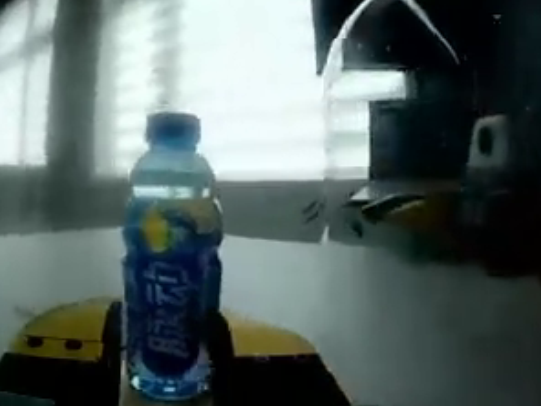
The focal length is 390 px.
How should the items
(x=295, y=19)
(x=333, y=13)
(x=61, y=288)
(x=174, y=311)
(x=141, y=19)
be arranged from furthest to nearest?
(x=141, y=19)
(x=295, y=19)
(x=333, y=13)
(x=61, y=288)
(x=174, y=311)

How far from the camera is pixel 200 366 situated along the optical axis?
0.852 ft

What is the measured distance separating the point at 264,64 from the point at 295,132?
0.348 m

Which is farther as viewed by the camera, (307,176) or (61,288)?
(307,176)

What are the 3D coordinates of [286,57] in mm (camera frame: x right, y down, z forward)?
(83, -621, 1602)

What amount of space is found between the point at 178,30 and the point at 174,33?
0.030m

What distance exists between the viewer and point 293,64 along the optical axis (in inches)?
62.45

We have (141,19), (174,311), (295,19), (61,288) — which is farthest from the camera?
(141,19)

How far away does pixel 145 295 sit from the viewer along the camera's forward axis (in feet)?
0.812

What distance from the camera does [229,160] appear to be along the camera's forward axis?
177.7 cm

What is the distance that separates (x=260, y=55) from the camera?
5.461 ft

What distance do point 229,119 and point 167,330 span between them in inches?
62.80

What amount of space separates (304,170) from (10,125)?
2800 millimetres

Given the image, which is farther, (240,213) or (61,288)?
(240,213)

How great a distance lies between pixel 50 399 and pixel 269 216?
5.326ft

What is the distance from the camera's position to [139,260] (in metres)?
0.246

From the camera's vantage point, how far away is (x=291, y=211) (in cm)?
163.4

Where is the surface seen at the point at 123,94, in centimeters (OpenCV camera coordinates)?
(-86.2, -63.9, 210.6)

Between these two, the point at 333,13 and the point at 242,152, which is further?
the point at 242,152

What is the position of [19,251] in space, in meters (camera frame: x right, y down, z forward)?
(-0.580, 0.136, 0.774)

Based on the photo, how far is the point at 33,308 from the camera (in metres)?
0.441

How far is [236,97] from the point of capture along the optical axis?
173.9 cm

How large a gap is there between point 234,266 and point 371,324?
1.307ft
